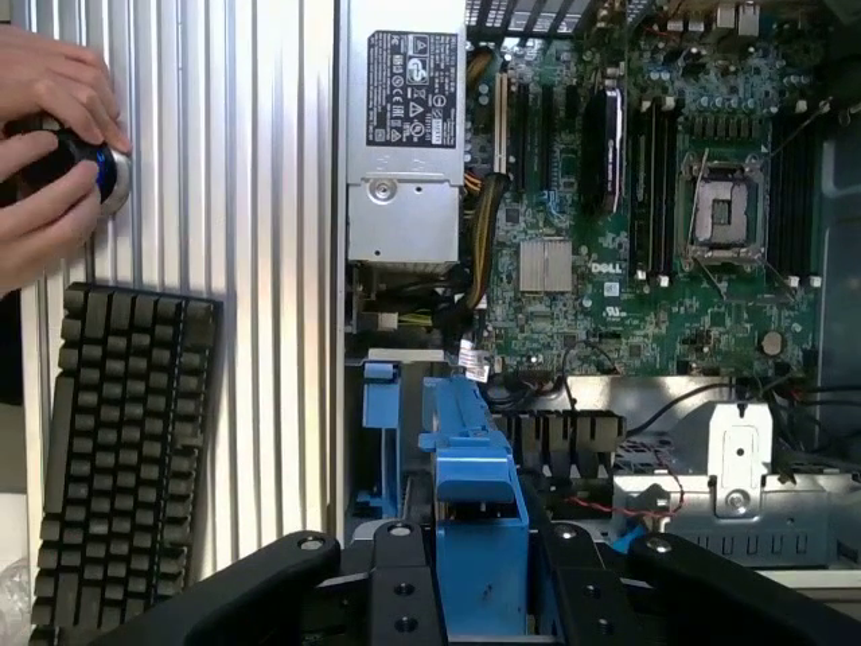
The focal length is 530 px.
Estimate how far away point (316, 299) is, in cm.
47.0
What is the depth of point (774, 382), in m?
0.443
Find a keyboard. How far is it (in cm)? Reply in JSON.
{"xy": [123, 446], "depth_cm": 43.5}
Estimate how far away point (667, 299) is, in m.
0.461
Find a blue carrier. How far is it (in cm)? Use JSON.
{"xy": [471, 486], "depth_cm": 11.8}
